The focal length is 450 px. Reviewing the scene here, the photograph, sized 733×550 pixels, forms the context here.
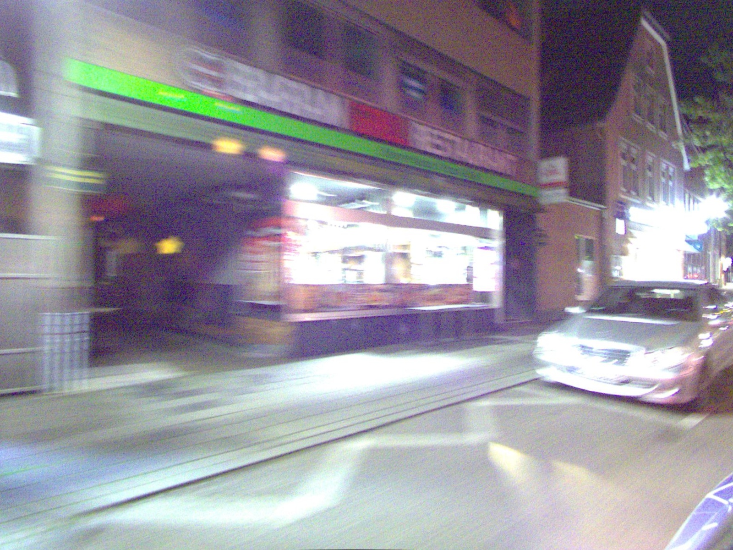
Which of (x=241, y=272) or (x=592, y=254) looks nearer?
(x=241, y=272)

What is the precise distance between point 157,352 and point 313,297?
2.96m

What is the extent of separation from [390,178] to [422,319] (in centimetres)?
311

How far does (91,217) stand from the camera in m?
15.9

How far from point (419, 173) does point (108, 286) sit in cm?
1694

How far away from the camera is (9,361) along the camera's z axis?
525cm

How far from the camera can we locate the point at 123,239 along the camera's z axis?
53.9 feet

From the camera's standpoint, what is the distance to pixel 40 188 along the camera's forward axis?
10021 millimetres

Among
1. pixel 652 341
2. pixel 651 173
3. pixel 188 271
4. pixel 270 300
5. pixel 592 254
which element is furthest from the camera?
pixel 651 173

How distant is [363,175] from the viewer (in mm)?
8824

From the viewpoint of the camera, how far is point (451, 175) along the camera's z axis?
1063cm

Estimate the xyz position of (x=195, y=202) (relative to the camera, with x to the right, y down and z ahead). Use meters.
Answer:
(-4.13, -1.67, 10.85)

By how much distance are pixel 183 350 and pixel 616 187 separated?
53.1 feet

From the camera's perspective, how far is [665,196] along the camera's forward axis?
21102mm

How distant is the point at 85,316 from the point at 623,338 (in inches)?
610

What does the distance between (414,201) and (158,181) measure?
247 inches

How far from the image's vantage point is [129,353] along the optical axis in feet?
26.4

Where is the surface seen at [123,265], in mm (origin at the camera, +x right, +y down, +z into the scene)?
(-8913, -345, 16458)

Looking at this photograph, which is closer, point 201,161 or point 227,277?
point 201,161

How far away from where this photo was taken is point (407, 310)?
976 centimetres

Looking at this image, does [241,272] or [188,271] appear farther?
[188,271]

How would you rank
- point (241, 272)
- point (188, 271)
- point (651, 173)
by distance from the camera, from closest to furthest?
1. point (241, 272)
2. point (188, 271)
3. point (651, 173)

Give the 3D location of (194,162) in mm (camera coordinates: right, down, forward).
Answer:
(-2872, -1820, 7536)
